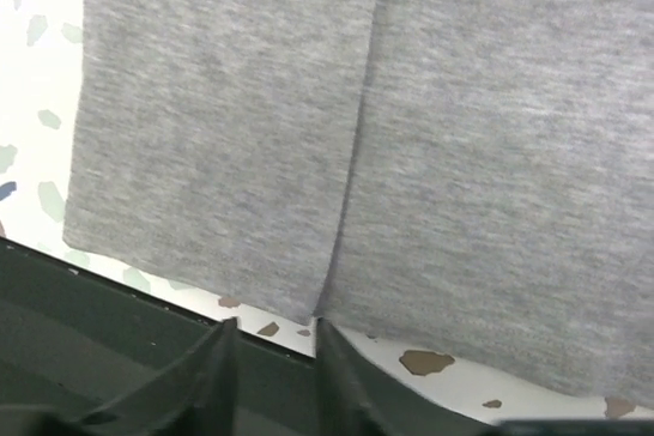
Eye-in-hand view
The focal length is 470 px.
* **the grey cloth at 220,91 side relative to gripper (left/right):** left
